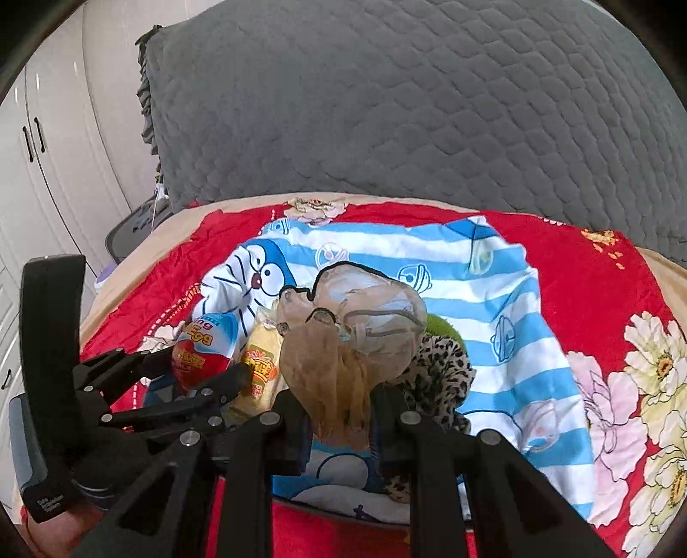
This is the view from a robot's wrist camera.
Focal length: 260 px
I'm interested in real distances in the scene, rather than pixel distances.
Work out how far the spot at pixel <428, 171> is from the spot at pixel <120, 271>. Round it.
64 centimetres

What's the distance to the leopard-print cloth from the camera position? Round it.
15 centimetres

